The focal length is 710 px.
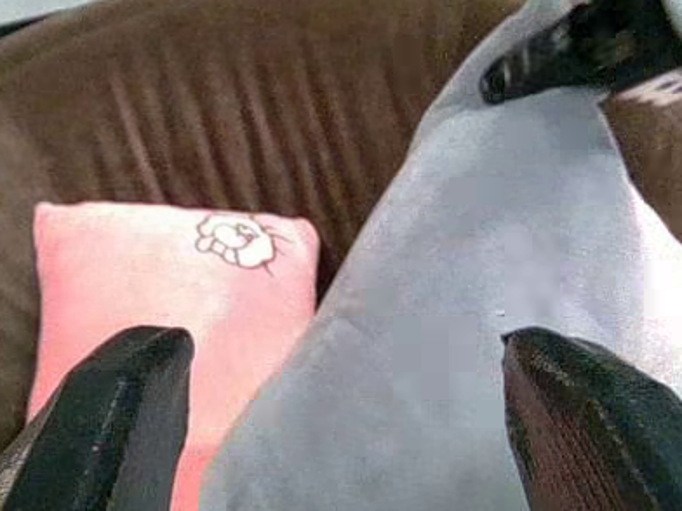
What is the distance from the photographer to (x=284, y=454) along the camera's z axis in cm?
31.8

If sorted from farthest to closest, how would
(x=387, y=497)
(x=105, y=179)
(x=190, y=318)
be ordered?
(x=105, y=179) → (x=190, y=318) → (x=387, y=497)

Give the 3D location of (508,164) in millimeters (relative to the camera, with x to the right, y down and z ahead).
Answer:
(75, -41, 328)

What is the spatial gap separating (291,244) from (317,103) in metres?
0.156

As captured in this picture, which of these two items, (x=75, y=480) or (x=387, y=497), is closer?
(x=75, y=480)

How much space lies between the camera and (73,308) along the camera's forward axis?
58.1 cm

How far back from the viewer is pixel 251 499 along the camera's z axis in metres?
0.319

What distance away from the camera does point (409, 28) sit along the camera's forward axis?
71.4 centimetres

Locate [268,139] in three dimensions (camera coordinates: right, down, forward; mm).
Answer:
(-73, -117, 723)

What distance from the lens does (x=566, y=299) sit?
316 millimetres

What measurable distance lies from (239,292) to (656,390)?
0.525m

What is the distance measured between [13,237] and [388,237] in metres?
0.452

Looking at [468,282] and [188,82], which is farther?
[188,82]

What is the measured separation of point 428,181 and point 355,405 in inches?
4.35

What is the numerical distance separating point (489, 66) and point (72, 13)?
54.1 cm

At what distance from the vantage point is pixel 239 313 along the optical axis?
0.576m

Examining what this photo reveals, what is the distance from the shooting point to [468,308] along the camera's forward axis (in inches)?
12.42

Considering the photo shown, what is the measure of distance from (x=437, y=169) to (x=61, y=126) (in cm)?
47.4

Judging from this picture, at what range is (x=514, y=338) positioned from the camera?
0.344ft

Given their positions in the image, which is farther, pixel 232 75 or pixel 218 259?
pixel 232 75

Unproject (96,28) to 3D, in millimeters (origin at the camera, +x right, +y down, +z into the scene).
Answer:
(-248, -230, 712)

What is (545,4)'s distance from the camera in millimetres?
329

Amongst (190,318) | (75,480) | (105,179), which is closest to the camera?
(75,480)
